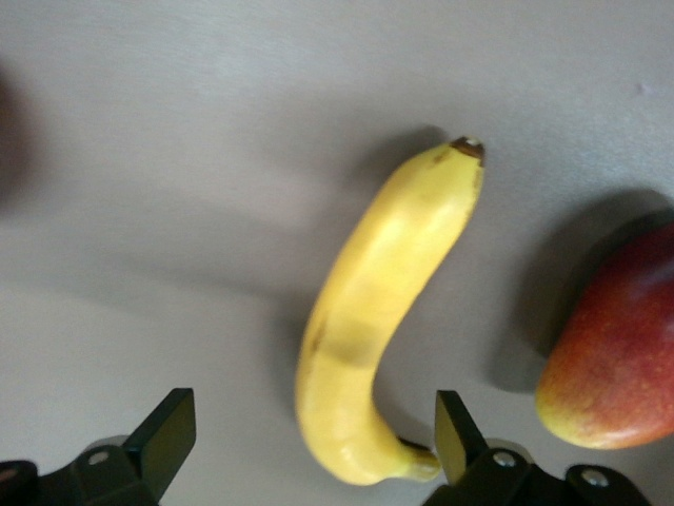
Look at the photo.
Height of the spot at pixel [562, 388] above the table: 3.4 cm
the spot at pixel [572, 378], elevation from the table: 3.6 cm
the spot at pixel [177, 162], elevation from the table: 0.0 cm
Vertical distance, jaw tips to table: 5.8 cm
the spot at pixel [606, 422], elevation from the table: 4.7 cm
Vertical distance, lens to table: 18.7 cm
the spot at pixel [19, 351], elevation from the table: 0.0 cm
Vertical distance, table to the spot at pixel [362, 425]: 3.5 cm
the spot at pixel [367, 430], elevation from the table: 3.3 cm
